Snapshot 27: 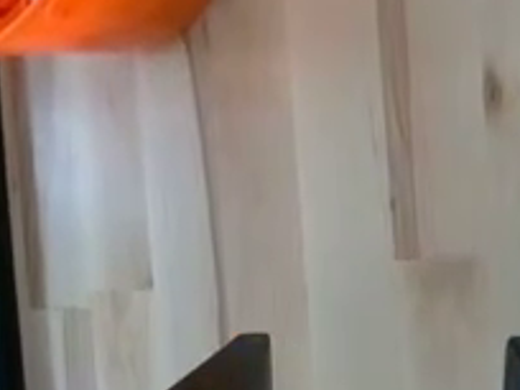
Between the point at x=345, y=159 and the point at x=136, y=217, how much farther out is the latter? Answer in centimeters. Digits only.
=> 6.1
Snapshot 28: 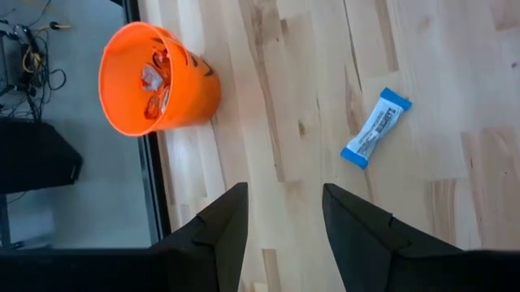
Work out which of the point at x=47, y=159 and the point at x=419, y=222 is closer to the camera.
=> point at x=419, y=222
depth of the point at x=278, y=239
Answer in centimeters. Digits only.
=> 38.0
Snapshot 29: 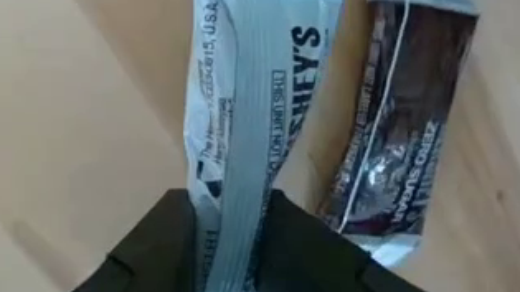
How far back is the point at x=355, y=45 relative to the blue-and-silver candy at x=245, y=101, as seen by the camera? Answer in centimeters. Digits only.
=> 4.7
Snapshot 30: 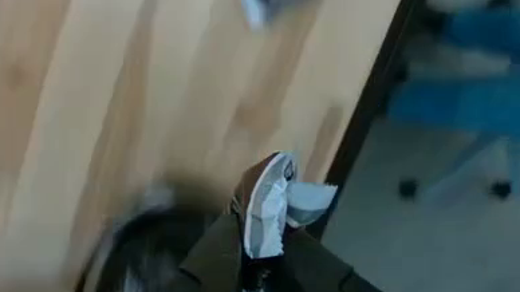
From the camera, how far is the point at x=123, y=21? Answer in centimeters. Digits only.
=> 28.8
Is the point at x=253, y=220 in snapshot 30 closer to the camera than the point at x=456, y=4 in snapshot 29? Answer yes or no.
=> yes
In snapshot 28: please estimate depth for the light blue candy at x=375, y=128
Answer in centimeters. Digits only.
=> 30.2
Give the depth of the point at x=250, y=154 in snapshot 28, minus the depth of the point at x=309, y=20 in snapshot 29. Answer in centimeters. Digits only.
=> 30.2
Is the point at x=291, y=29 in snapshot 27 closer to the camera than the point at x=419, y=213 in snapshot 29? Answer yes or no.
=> no
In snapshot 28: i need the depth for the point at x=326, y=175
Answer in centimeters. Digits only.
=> 34.4
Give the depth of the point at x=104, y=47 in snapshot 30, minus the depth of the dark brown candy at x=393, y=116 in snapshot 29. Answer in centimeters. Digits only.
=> 15.2
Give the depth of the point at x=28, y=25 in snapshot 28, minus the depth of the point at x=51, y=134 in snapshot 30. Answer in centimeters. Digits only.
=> 204.4
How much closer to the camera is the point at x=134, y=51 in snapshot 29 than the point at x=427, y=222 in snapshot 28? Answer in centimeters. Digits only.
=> 17.4
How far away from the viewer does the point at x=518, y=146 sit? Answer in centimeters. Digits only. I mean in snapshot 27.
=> 32.9
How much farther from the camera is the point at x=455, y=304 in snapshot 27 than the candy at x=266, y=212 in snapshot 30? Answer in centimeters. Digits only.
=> 25.4
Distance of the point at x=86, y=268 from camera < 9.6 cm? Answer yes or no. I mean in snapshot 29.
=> no
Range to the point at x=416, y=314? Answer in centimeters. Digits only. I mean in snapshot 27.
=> 35.3
